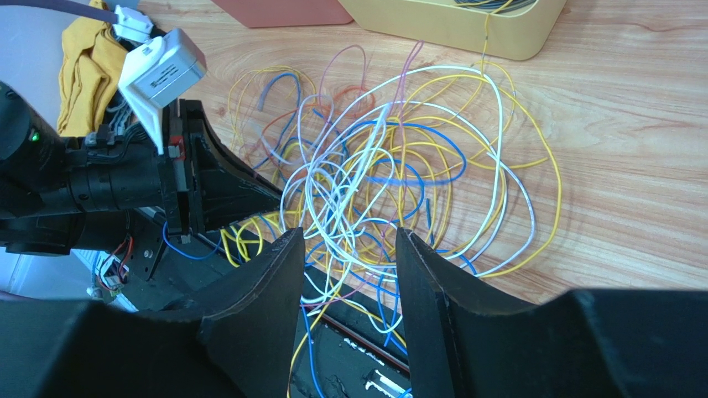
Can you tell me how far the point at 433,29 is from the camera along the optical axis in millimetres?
289

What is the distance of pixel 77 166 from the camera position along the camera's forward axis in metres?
0.25

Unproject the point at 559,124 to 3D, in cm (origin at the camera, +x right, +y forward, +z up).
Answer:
(14.9, 25.2, 5.2)

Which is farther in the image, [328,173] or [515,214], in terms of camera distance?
[328,173]

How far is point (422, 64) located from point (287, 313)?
27.1cm

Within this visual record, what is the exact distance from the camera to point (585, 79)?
0.816 feet

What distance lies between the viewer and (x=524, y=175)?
25.6 cm

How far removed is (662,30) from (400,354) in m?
0.29

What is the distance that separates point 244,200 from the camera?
0.32 meters

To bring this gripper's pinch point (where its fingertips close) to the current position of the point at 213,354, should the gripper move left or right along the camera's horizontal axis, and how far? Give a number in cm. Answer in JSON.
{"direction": "left", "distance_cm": 2.0}

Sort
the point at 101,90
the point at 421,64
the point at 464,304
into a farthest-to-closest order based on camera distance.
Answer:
the point at 101,90 > the point at 421,64 > the point at 464,304

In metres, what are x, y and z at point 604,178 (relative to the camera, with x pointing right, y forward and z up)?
(0.167, 0.232, 0.013)

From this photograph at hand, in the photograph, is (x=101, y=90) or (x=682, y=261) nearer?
(x=682, y=261)

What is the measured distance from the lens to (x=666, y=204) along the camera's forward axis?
0.21m

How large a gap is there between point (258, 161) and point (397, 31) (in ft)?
0.65

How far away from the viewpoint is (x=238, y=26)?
46.9 cm

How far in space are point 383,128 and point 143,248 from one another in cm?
35.2

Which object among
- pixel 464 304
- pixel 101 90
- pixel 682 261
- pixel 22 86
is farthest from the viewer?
pixel 22 86

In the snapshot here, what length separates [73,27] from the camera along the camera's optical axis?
575mm

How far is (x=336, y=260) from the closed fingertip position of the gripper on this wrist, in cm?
17.3

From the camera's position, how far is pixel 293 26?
41.3cm

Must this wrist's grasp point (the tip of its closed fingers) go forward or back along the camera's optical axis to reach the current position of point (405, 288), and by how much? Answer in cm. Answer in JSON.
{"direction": "back", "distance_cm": 3.4}

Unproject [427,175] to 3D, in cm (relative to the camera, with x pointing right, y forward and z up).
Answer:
(6.4, 29.3, 1.8)

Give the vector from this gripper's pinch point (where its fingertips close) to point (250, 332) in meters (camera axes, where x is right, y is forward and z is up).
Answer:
(-0.020, -0.077, -0.010)

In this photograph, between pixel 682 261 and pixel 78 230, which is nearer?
pixel 682 261

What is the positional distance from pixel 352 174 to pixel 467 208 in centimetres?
10.7

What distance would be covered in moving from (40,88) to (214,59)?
379mm
